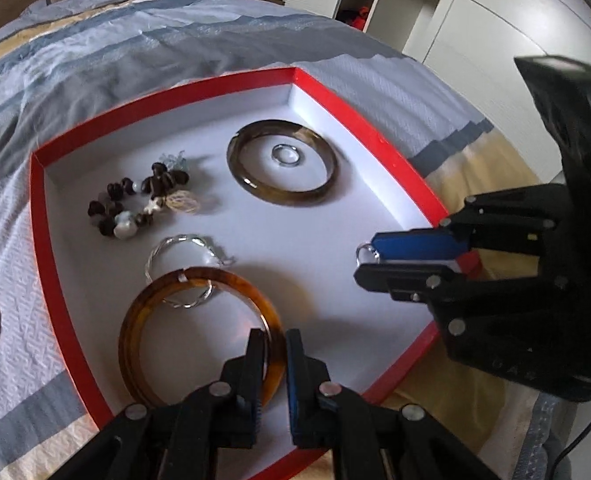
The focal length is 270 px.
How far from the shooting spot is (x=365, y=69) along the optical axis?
0.309 meters

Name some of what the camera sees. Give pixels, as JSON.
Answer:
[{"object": "dark olive bangle", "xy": [325, 180]}, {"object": "twisted silver hoop", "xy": [172, 241]}, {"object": "small silver ring", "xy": [286, 155]}, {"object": "red box lid", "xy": [40, 215]}, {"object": "beaded bracelet", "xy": [137, 198]}, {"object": "amber bangle", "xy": [173, 287]}]

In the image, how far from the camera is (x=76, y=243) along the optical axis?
114 millimetres

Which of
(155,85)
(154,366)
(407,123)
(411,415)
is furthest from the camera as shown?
(407,123)

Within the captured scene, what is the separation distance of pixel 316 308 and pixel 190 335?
0.064 meters

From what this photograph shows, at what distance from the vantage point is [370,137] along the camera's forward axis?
0.174m

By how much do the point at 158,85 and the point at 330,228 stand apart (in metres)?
0.210

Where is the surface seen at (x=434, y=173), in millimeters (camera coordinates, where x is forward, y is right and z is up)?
(220, 127, 63)

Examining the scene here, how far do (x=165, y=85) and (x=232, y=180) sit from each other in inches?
5.64

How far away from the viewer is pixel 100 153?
13.7 centimetres

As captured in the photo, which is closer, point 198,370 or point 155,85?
point 198,370

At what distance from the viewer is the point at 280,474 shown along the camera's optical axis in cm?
6.7

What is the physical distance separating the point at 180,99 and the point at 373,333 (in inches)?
7.44

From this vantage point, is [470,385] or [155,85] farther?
[155,85]

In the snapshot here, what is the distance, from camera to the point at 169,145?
16.5 cm

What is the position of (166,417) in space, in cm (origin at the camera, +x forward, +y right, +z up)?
(6.1, -3.8, -5.2)

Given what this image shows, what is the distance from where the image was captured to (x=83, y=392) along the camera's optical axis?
62mm

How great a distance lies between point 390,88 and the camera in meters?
0.294
